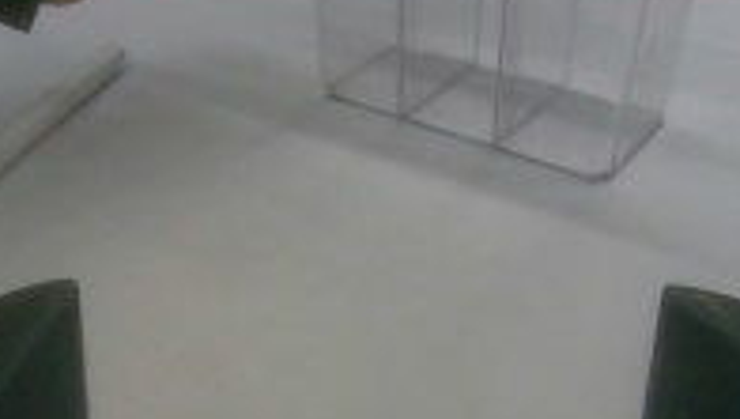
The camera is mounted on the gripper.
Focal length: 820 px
(1) what is distance of point (571, 201) to the camera
Solution: about 28.9 cm
(2) I need to know: is point (232, 232) over 61 cm from the camera?
Solution: no
(3) What distance is point (405, 13) from the camera at?
Solution: about 30.7 cm
(4) In this picture, how far from the camera is point (409, 9)?
Solution: about 30.6 cm
(5) What's the camera's distance to point (375, 247)?
Solution: about 27.0 cm
(6) Distance of point (326, 209) from camera < 14 cm?
Solution: no
